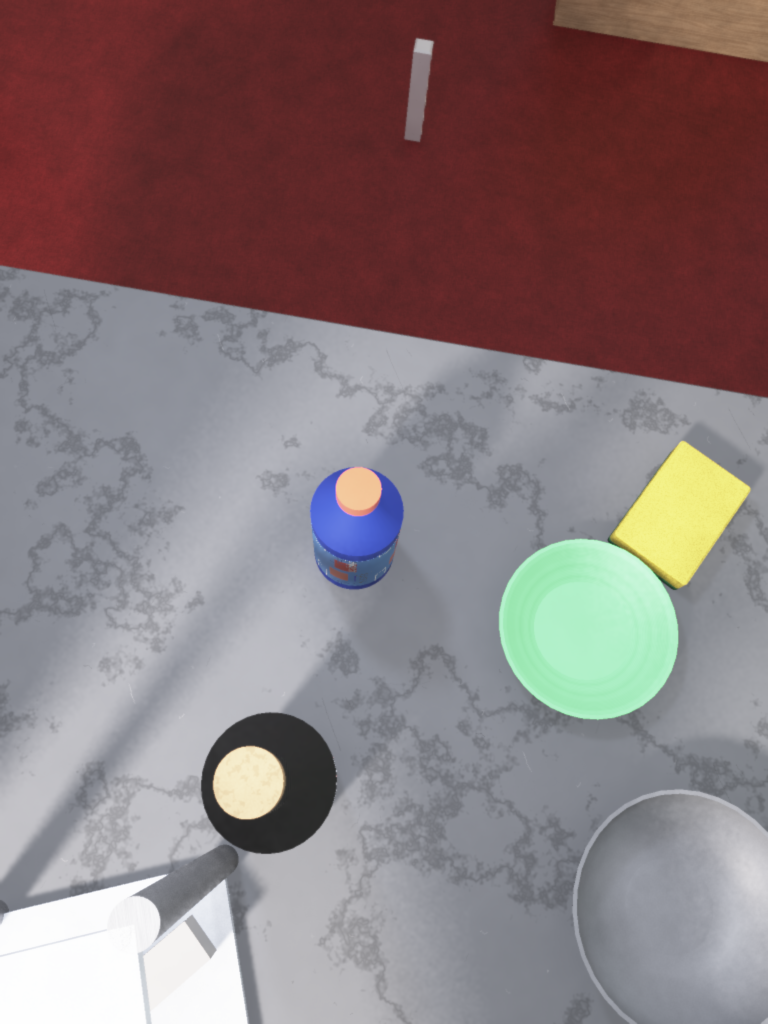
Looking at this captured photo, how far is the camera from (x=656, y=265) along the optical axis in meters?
1.86

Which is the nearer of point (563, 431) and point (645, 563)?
point (645, 563)

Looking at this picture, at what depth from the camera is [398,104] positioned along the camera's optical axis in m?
1.96

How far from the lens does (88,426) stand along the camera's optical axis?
73.0 cm

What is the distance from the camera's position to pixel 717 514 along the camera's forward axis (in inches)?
27.94

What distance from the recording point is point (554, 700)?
0.66 m

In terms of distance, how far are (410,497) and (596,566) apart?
0.17 m

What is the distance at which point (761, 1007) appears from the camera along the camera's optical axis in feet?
1.94

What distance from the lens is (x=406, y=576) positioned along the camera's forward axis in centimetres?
70.5

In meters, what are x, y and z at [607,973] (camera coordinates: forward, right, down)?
(0.603, 0.160, 0.330)

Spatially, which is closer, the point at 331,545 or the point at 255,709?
the point at 331,545

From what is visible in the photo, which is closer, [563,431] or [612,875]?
[612,875]

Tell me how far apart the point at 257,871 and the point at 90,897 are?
0.12m

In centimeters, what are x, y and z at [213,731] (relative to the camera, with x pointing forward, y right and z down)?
(65.9, -13.3, 17.2)

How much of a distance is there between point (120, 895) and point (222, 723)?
0.14 meters

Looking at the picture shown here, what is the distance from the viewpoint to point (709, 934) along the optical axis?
24.80 inches

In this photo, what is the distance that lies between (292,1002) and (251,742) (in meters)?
0.28
